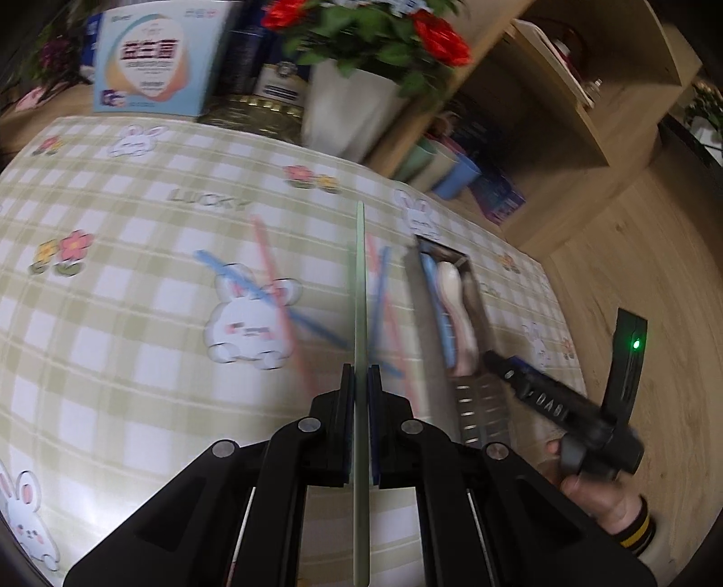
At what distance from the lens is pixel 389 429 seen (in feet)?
0.27

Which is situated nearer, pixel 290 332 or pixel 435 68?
pixel 290 332

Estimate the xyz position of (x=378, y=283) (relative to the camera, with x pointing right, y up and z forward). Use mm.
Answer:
(22, 18, 310)

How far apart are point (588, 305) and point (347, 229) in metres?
0.62

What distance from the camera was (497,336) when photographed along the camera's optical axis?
1.220 feet

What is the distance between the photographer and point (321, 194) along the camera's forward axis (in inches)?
13.62

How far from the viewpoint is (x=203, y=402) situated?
168 millimetres

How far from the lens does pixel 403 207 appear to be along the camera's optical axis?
42.5 cm

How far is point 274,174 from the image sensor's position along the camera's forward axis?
327 mm

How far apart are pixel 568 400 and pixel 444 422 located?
113 millimetres

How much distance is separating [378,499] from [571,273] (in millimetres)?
707

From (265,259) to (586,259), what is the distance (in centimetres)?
73.2

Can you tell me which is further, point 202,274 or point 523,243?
point 523,243

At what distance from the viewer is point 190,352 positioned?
0.18 m

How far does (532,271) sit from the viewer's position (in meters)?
0.60

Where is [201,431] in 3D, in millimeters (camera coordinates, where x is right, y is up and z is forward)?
(-111, -93, 157)

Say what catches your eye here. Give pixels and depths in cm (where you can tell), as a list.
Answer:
- checked bunny tablecloth (136, 316): 16.9 cm
- pale green chopstick (360, 294)

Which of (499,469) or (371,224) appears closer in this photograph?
(499,469)
